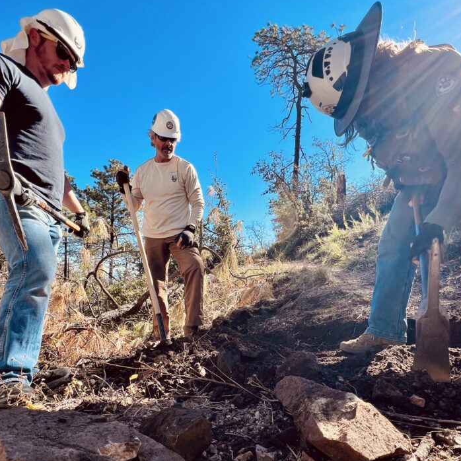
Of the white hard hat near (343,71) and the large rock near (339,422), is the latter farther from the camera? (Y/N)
N
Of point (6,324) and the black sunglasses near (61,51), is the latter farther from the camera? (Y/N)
Y
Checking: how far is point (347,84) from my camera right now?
It's 129.3 centimeters away.
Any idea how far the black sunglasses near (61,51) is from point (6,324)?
Somewhere around 83.9 centimeters.
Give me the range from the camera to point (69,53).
120.8 centimeters from the camera.
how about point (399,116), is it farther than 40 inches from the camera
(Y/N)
Y
